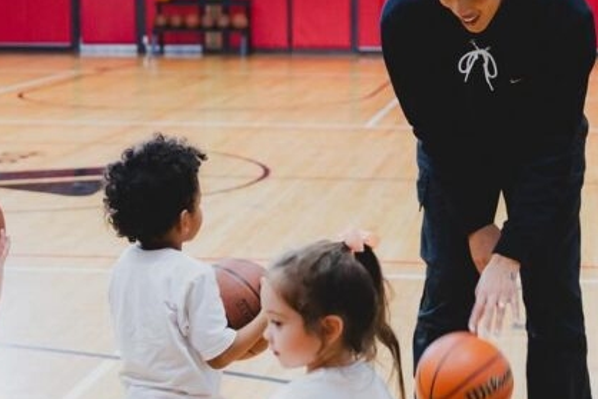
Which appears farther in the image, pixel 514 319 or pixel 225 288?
pixel 514 319

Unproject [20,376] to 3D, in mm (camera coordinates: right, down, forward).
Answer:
(-1030, 661, 5742)

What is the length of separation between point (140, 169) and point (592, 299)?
14.0 ft

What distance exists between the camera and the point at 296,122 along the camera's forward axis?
1412 cm

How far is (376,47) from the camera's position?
23022 millimetres

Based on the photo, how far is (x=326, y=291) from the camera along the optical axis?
8.12 ft

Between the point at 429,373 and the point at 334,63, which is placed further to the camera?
the point at 334,63

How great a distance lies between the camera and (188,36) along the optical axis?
2325cm

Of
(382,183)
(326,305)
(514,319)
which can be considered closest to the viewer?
(326,305)

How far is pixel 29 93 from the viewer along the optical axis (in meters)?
17.0

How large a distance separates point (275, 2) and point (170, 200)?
66.9 feet

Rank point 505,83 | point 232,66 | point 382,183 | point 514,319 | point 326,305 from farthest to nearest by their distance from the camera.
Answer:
1. point 232,66
2. point 382,183
3. point 514,319
4. point 505,83
5. point 326,305

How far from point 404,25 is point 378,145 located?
880 cm

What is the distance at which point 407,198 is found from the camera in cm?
983

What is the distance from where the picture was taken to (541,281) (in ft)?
13.2

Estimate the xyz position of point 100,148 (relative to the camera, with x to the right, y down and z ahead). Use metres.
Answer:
(-1.56, -0.41, 12.22)

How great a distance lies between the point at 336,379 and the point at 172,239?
2.44 feet

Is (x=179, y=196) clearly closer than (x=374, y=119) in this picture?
Yes

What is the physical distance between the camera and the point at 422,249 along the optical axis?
4.11 meters

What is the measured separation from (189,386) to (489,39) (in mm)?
1197

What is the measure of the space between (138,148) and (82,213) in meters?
6.21

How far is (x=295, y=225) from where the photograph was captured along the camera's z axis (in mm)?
8883

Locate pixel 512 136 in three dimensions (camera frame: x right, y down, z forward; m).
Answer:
(0.55, -0.16, 3.84)
